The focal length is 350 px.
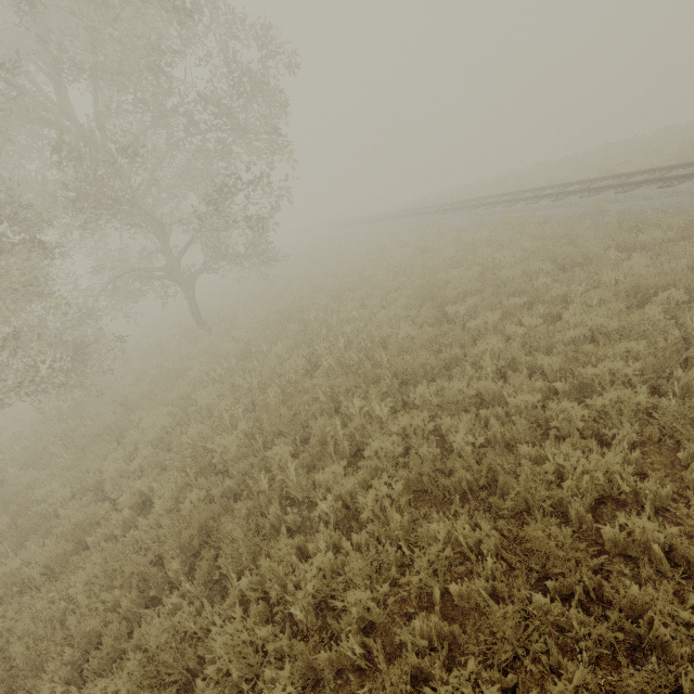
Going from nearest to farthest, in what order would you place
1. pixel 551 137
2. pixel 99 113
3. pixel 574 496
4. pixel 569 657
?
pixel 569 657 < pixel 574 496 < pixel 99 113 < pixel 551 137

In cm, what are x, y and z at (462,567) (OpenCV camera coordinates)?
(120, 230, 361)

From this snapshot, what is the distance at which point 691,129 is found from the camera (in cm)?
1897

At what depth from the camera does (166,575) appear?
4.79 m

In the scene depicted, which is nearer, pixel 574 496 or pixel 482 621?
pixel 482 621

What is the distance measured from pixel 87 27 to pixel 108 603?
14.0 m

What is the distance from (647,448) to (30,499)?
10.7 m

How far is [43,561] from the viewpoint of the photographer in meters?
5.32

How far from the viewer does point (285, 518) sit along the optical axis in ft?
15.9

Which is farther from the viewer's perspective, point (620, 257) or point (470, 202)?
point (470, 202)

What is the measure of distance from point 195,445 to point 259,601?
3636 millimetres

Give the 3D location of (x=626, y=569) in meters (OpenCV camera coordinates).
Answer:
(2.56, 2.04, 3.18)

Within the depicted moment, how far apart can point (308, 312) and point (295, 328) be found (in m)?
0.70

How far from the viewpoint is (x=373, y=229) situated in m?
25.8

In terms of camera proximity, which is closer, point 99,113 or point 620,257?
point 620,257

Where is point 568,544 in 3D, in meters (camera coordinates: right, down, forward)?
(2.01, 1.79, 3.14)

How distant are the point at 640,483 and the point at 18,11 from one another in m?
13.8

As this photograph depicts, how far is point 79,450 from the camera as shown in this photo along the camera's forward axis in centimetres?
873

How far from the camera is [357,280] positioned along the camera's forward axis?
14.0 m

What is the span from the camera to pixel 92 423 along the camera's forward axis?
29.9 ft

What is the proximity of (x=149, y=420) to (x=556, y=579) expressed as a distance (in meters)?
8.47

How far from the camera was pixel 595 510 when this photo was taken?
12.2 ft

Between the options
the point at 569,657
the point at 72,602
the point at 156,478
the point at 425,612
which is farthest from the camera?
the point at 156,478
